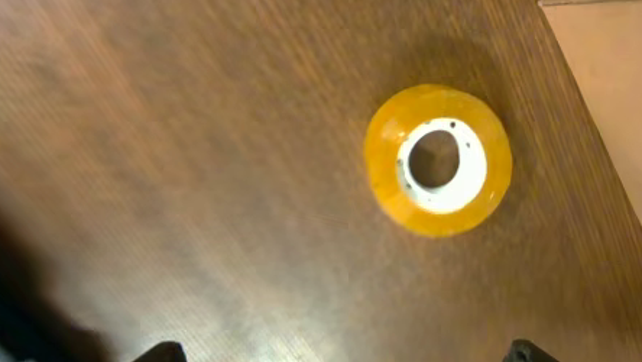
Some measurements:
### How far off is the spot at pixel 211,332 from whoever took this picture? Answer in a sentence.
Looking through the camera, the spot at pixel 211,332 is about 0.211 m away.

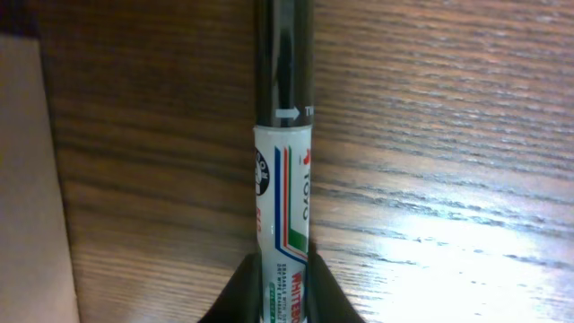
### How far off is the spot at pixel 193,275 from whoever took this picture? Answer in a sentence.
Looking through the camera, the spot at pixel 193,275 is about 0.104 m away.

